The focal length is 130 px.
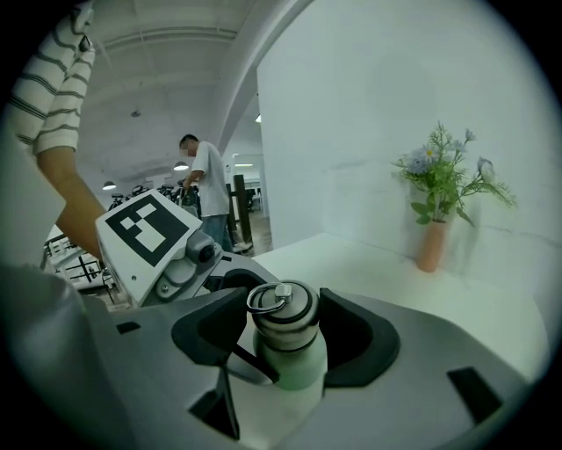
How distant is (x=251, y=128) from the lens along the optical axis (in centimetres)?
343.9

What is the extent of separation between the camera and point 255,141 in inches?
159.86

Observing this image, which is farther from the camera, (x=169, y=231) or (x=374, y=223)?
(x=374, y=223)

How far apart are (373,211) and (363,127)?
0.28 metres

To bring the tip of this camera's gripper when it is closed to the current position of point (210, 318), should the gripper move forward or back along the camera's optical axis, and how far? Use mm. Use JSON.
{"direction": "back", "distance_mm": 53}

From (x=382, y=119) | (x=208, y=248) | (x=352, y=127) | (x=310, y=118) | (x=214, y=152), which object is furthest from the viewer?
(x=214, y=152)

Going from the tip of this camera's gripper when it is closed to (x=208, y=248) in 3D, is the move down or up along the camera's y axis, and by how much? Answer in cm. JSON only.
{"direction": "up", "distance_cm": 3.2}

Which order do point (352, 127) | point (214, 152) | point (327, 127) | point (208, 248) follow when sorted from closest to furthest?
point (208, 248), point (352, 127), point (327, 127), point (214, 152)

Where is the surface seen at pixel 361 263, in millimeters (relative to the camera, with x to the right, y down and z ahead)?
(230, 110, 341)

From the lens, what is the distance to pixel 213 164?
44.53 inches

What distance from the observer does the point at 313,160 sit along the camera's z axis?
1.867ft

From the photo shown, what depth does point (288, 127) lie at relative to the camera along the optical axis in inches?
25.59

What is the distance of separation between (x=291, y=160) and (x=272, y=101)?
0.49m

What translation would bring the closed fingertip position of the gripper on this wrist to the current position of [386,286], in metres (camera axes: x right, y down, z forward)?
(0.247, 0.086, 0.133)

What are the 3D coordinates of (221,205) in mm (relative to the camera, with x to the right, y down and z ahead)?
(-602, -199, 1264)

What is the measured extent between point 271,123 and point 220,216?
3.161 ft

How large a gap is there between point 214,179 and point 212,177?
0.04 metres

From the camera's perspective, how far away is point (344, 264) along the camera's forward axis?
346 millimetres

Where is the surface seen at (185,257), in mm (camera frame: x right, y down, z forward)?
(-83, 28, 99)

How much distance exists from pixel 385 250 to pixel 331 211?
0.26 m

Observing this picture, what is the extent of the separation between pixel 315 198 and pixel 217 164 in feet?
3.48

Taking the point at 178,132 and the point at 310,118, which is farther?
the point at 178,132

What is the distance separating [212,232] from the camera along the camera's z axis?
1.25m

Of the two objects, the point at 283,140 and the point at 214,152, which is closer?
the point at 283,140

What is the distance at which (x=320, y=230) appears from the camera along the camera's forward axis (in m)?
0.63

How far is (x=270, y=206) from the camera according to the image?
1.08 meters

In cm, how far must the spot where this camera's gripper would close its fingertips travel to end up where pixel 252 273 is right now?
4.4
